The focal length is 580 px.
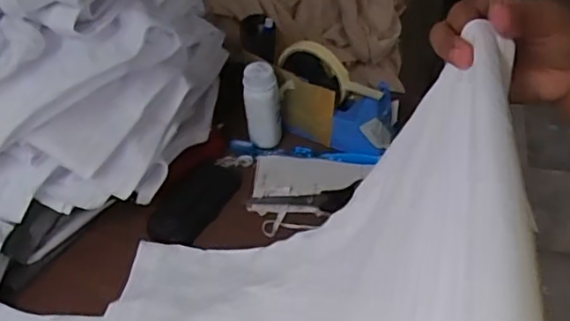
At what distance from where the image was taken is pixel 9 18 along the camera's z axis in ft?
1.495

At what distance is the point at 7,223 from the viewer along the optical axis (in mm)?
537

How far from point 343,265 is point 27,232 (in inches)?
12.18

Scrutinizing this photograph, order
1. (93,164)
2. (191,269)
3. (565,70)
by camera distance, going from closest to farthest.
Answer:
(565,70) → (93,164) → (191,269)

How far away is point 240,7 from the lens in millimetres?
708

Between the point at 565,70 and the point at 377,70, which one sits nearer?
the point at 565,70

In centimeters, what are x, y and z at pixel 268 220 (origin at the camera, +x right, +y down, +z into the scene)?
(-1.8, 6.4, 61.1)

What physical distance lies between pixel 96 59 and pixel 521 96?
1.105 feet

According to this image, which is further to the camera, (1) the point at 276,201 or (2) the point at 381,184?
(1) the point at 276,201

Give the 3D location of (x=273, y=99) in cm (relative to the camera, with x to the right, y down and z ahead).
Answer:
(-1.3, -6.7, 63.8)

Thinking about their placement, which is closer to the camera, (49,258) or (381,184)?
(381,184)

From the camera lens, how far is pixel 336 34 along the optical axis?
81.5 cm

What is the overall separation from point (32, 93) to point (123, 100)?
76 millimetres

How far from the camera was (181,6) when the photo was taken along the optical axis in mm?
591

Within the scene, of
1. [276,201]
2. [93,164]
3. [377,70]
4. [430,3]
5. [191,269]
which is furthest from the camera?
[430,3]

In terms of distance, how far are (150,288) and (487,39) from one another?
374mm

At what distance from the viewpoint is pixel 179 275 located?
56.3 centimetres

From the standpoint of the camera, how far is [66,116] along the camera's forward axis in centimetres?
50.0

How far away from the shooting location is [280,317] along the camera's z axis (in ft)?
1.578

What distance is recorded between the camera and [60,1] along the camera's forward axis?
45.5 centimetres

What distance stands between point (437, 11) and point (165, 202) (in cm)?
126.0

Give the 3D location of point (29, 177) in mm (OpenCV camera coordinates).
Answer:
(-230, 16, 525)

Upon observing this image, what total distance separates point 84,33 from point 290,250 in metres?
0.257
